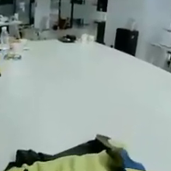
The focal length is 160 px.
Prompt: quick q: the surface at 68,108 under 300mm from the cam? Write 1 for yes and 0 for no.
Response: 0

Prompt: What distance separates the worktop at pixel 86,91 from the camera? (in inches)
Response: 27.7in.

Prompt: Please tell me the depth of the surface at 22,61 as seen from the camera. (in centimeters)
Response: About 100.7cm.

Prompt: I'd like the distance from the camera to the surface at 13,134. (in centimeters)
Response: That's 42.3cm.

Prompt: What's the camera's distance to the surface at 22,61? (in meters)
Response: That's 0.997m.

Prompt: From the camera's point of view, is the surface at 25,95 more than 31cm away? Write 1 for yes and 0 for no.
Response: 1

